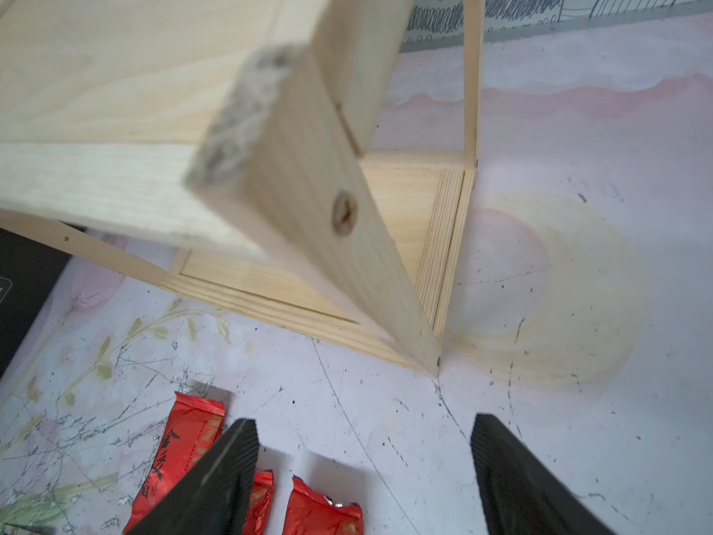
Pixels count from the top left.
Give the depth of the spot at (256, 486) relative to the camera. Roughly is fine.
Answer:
23 cm.
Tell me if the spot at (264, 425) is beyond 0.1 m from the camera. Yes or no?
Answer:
Yes.
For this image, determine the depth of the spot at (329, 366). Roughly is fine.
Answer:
26 cm.
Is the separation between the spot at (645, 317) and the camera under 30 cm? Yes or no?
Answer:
Yes.
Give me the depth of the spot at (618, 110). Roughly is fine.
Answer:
26 cm.
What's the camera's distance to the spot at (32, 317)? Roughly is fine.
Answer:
42 cm.
